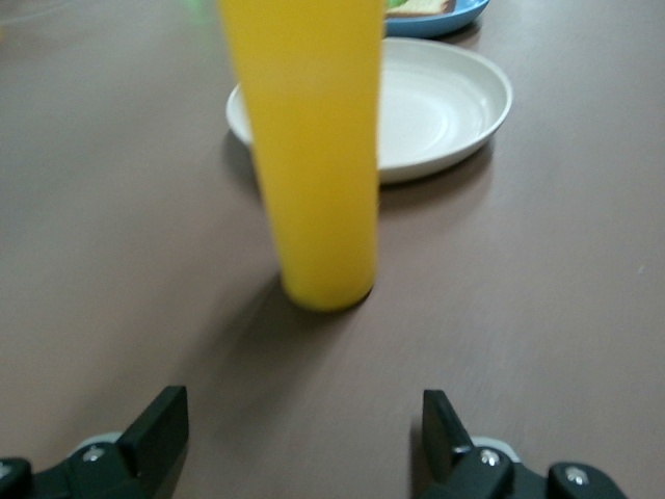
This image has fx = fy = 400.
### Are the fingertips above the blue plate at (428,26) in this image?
No.

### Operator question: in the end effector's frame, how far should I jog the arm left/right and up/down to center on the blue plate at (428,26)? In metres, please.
The in-plane displacement from the gripper axis to the blue plate at (428,26) amounts to 0.105 metres right and 0.252 metres up.

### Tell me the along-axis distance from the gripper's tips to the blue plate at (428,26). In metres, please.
The fingertips would come level with the blue plate at (428,26) after a forward move of 0.257 metres.

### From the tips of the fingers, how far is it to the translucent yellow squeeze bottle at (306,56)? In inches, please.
The translucent yellow squeeze bottle at (306,56) lies roughly 4.9 inches from the fingertips.

